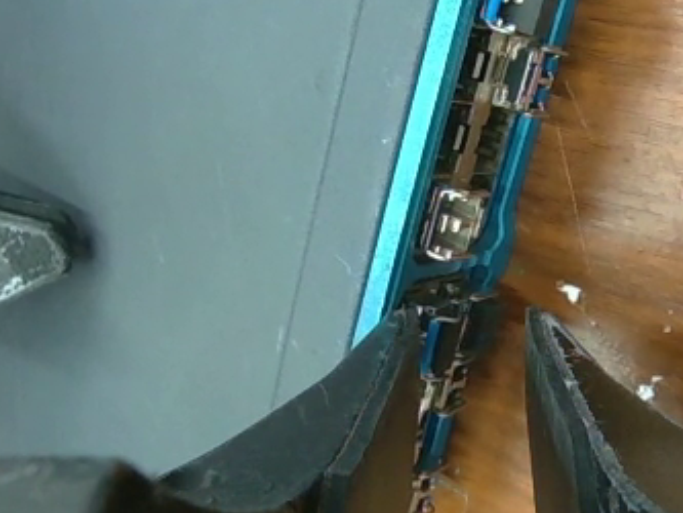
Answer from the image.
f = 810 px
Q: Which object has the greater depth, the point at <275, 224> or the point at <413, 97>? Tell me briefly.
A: The point at <275, 224> is further.
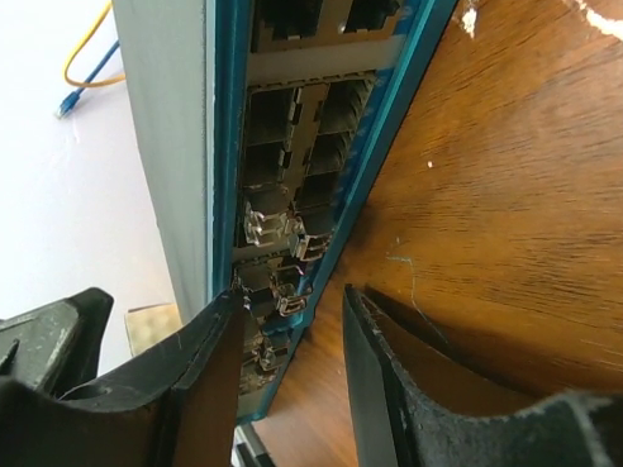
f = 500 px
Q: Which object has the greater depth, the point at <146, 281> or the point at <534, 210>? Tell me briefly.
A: The point at <146, 281> is further.
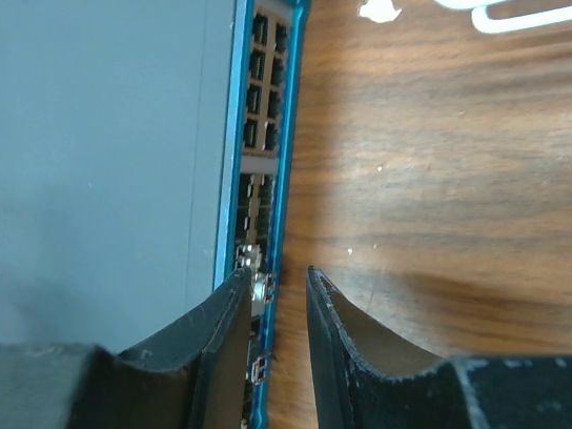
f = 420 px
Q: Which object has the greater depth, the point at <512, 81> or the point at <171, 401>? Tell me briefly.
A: The point at <512, 81> is further.
